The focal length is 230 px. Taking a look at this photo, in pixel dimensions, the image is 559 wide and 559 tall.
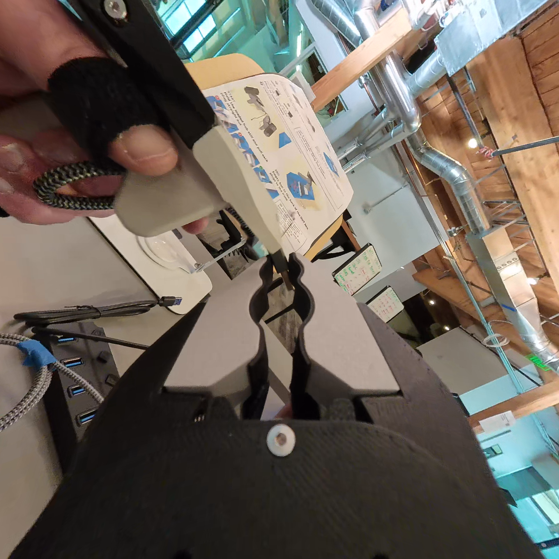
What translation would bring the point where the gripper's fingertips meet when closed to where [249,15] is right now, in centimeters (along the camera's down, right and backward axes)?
(-480.8, -55.6, -413.3)

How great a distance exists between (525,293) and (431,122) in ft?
8.729

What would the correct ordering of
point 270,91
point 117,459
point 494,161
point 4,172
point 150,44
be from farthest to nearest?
point 494,161 > point 270,91 > point 4,172 > point 150,44 > point 117,459

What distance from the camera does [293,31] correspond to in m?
3.773

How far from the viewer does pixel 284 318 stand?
11.005 feet

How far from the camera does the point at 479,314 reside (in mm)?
4896

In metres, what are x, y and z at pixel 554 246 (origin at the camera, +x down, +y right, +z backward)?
(-0.375, 3.097, -2.639)

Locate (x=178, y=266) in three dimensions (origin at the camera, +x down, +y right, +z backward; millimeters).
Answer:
(-23, -182, -421)

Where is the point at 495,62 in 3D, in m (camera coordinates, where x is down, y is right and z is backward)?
(-2.006, 1.995, -2.170)

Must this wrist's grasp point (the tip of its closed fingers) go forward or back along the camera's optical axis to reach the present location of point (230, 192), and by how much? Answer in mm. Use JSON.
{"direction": "back", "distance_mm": 58}

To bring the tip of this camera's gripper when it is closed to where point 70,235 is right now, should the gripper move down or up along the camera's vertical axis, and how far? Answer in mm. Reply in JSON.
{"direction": "up", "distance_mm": 38}

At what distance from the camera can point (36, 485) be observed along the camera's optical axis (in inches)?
6.04

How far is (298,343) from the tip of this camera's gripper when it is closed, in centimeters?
8.3

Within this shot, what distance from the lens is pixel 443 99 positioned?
311.1 centimetres

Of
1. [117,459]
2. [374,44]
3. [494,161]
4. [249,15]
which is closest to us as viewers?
[117,459]

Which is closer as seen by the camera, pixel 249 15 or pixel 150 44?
pixel 150 44

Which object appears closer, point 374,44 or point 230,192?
point 230,192

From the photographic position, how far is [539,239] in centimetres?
270.7

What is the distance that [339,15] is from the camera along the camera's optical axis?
2.688 meters

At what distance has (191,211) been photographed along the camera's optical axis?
10.0 cm

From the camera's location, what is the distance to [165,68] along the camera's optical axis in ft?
0.244

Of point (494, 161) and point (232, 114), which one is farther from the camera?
point (494, 161)

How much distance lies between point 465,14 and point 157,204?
8.696 feet

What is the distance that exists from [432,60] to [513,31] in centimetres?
74.7

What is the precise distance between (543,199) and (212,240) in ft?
11.898

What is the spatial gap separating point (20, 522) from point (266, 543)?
0.211 meters

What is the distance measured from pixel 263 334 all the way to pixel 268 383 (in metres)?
0.433
